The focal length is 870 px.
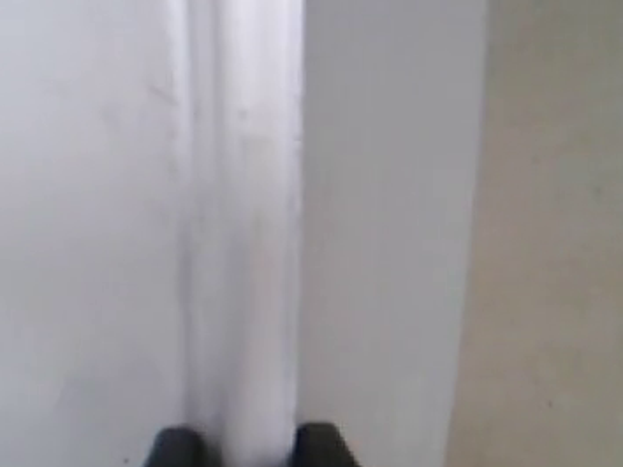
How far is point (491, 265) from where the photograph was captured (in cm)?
23.6

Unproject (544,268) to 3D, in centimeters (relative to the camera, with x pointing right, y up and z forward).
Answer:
(5.7, -0.9, 22.0)

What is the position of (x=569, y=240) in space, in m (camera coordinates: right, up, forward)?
(0.061, -0.002, 0.213)

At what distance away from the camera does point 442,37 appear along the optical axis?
24.1 cm

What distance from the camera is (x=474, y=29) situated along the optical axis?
0.795ft

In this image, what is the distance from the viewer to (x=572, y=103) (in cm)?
21.4

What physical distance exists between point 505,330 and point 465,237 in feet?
0.094

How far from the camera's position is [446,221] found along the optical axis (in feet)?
0.797

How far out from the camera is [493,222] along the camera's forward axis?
0.773ft

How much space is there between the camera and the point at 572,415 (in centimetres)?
21.0

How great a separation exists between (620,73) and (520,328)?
66mm

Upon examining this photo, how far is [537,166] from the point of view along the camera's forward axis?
22.2 centimetres

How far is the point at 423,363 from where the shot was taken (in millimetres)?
246

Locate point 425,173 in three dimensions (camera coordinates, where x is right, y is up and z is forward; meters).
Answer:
(0.031, 0.016, 0.242)
